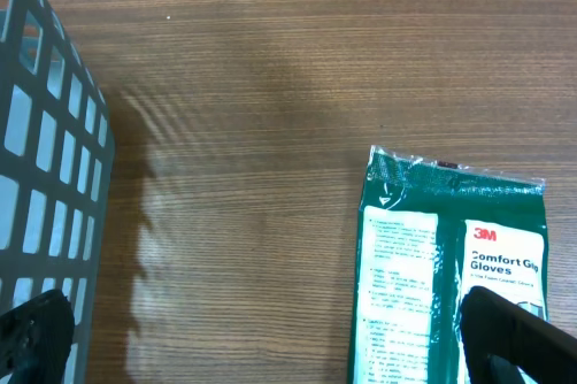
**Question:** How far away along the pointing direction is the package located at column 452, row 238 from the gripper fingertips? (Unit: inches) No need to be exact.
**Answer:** 6 inches.

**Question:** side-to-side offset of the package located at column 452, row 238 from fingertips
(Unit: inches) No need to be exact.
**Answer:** 5 inches to the right.

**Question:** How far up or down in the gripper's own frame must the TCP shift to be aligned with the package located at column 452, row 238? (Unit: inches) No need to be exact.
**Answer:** 3 inches down.

